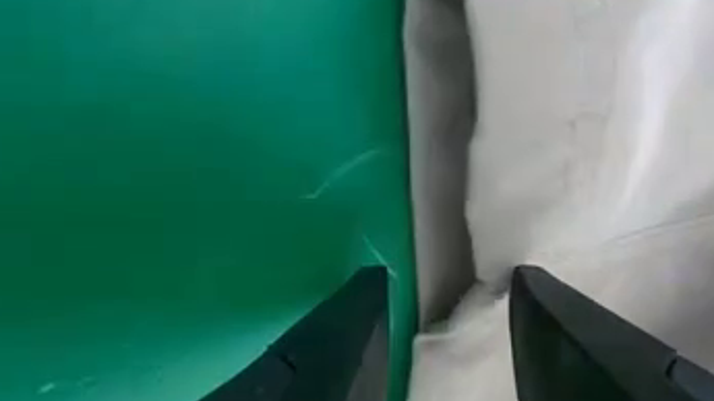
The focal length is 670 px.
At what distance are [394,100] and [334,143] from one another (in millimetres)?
13

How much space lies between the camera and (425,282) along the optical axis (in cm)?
12.3

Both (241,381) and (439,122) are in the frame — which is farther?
(439,122)

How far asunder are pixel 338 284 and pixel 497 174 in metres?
0.033

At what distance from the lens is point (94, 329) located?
9.5cm

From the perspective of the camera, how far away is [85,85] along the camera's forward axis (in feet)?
0.282

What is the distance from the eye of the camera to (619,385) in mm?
67

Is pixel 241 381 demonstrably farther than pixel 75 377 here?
No

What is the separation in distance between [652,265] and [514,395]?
0.043 meters

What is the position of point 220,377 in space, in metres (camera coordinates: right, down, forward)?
(-0.022, 0.028, 0.108)

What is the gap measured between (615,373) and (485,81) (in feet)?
0.176

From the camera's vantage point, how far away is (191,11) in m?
0.090

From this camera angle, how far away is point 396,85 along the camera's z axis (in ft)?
0.361

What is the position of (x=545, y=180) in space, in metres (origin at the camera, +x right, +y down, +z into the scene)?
(0.033, -0.004, 0.118)

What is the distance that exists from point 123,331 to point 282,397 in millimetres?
43

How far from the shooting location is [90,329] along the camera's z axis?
0.311ft

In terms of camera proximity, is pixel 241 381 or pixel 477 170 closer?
pixel 241 381

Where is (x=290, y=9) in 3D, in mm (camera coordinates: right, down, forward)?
(-10, -28, 97)

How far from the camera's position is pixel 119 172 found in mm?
91

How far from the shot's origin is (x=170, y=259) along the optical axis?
9.8 cm

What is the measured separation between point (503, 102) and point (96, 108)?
0.063 m
